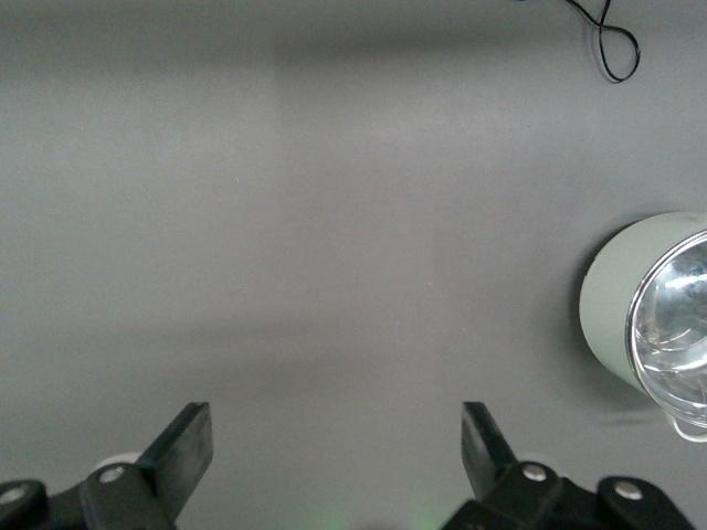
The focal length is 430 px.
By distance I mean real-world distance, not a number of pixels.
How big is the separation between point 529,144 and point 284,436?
0.56 metres

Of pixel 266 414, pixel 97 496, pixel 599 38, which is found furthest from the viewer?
pixel 266 414

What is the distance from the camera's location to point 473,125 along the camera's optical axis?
57.2cm

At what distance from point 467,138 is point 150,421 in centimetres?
63.1

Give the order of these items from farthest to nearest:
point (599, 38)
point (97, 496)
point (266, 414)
point (266, 414) > point (599, 38) > point (97, 496)

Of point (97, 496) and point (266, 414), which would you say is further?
point (266, 414)

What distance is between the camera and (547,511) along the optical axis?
0.302ft

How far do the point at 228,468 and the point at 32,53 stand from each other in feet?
2.15

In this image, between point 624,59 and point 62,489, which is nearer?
point 624,59

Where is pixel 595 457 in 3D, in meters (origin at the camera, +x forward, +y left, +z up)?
(0.655, -0.371, -0.296)

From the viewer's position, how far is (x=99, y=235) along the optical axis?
60.9cm

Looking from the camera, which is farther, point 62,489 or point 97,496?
point 62,489

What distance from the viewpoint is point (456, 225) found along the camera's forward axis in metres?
0.60

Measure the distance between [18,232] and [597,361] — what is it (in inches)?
34.05

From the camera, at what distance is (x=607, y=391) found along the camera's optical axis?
0.64 metres

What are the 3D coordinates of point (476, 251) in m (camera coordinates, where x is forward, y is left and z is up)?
(0.602, -0.169, 0.022)

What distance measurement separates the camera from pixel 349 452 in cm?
66.1

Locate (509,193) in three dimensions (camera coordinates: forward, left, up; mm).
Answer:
(587, -211, 100)

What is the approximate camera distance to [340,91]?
568mm

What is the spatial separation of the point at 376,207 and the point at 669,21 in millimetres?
443

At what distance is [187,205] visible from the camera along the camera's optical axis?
599 mm

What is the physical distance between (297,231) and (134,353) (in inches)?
12.31

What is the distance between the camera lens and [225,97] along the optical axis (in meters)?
0.57
